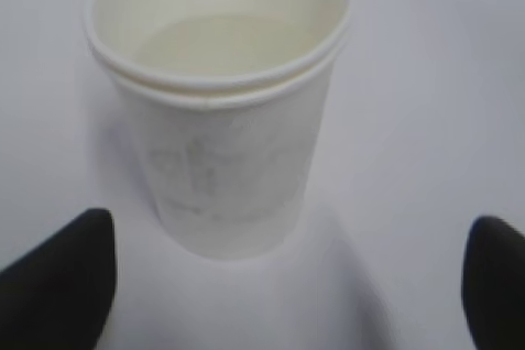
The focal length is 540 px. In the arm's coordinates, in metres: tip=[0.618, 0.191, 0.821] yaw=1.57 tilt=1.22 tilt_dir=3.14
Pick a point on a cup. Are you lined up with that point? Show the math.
Cup: pixel (220, 102)
Spot straight below the gripper: (288, 334)
Error right in the image ≈ -0.017 m
Error up in the image ≈ 0.013 m
Image right, in the arm's axes = (cos(yaw), sin(yaw)) = (cos(1.57), sin(1.57)) = (0.001, 1.000)
Image up, in the arm's axes = (-sin(yaw), cos(yaw)) = (-1.000, 0.001)
Move = error right × image right + error up × image up = -0.017 × (0.001, 1.000) + 0.013 × (-1.000, 0.001) = (-0.013, -0.017) m
Goal = tip + move = (0.618, 0.191) + (-0.013, -0.017) = (0.605, 0.174) m
Length of the move = √((-0.013)² + (-0.017)²) = 0.021 m
Lined up (within 0.02 m)? 0.021 ≥ 0.02, so no
